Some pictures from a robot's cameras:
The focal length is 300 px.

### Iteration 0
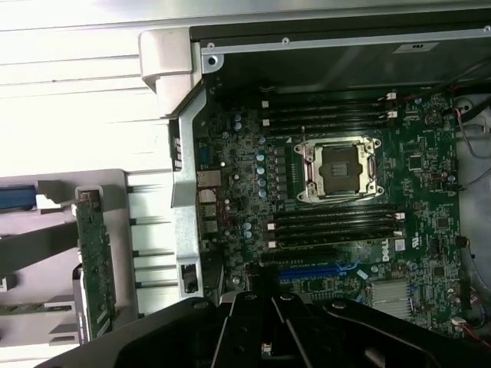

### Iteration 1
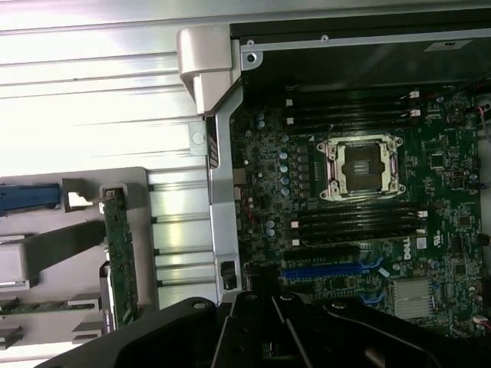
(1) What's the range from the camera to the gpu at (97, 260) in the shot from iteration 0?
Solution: It's 31.4 cm away.
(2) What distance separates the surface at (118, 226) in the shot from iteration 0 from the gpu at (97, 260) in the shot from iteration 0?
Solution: 6.2 cm
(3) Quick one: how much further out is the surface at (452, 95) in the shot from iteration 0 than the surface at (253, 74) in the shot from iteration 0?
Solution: Roughly 9.4 cm farther from the camera.
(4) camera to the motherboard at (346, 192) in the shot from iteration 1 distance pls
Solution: Maybe 35.0 cm.
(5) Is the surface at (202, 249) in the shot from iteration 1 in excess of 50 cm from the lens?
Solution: no
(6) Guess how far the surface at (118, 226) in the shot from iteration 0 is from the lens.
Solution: Looks like 36.8 cm.
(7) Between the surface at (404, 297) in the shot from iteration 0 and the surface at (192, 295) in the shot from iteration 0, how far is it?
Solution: About 27.8 cm, straight-line.
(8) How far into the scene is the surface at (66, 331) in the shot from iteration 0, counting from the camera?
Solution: It's 34.7 cm away.
